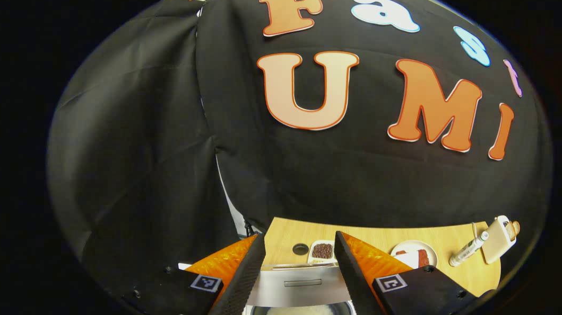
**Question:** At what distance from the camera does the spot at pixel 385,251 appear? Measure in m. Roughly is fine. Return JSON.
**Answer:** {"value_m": 0.42}

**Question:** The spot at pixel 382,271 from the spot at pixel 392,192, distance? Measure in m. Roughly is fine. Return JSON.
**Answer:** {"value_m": 0.58}

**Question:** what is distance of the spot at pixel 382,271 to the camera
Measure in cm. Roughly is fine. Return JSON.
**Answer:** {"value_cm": 7}

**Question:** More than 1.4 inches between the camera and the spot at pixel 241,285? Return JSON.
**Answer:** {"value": true}

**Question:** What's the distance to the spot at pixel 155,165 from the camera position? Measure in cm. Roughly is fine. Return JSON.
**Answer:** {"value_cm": 48}

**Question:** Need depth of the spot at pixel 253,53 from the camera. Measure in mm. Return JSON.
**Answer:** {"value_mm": 530}

